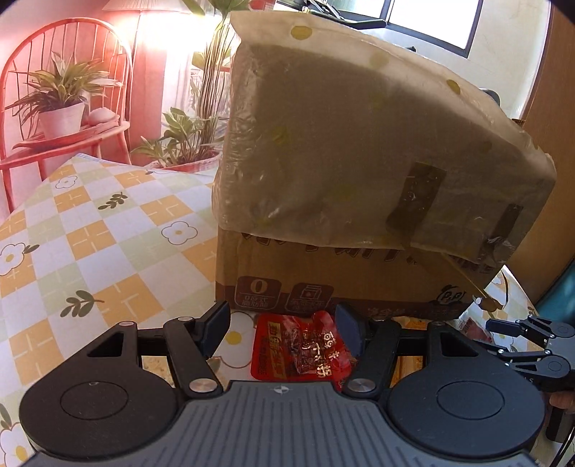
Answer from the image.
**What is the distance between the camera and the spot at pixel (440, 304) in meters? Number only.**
0.249

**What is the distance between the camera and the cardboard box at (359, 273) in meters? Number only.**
0.208

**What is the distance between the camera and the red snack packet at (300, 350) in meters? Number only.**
0.216

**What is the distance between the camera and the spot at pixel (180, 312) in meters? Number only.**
0.226

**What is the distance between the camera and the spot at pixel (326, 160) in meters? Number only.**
0.143

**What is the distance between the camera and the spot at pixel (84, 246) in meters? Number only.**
0.249

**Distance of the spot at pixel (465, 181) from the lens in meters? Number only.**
0.149

